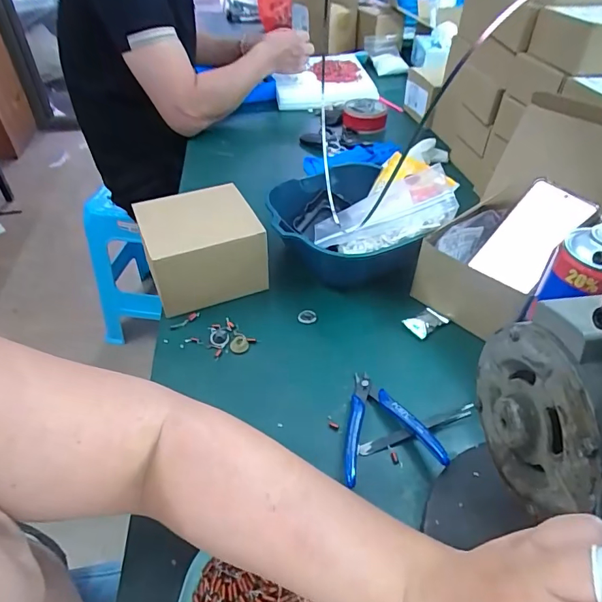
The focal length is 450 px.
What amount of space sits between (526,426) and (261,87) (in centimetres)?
100.3

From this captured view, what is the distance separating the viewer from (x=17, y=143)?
7.805 ft

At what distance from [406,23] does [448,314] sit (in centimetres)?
109.9

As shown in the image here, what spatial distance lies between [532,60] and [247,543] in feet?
2.192

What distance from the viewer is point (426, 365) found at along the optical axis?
1.605 feet

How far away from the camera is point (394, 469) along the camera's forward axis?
0.398 metres

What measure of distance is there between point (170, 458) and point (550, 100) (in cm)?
51.5

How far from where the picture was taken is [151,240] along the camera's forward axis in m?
0.494

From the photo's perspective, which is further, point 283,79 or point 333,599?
point 283,79

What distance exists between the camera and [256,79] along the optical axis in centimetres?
102.9

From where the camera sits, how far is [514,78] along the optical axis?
0.641 metres

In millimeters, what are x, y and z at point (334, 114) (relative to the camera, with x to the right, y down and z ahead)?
(71, -396, 951)

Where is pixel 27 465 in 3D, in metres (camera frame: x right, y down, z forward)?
(-0.144, 0.086, 0.235)

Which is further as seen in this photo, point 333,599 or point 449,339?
point 449,339

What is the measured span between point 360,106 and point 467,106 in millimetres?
262

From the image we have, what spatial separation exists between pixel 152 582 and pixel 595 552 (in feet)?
0.960

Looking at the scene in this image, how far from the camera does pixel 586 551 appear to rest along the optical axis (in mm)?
160

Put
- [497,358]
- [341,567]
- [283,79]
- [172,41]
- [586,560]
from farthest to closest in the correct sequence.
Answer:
[283,79]
[172,41]
[497,358]
[341,567]
[586,560]

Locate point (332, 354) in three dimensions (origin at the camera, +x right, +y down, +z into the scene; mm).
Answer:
(35, 60, 505)

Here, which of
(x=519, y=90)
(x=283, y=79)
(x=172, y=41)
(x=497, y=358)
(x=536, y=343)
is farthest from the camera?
(x=283, y=79)

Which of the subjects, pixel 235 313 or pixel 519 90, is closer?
pixel 235 313

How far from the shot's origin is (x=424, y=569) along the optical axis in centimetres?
22.3

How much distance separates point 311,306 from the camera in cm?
53.9
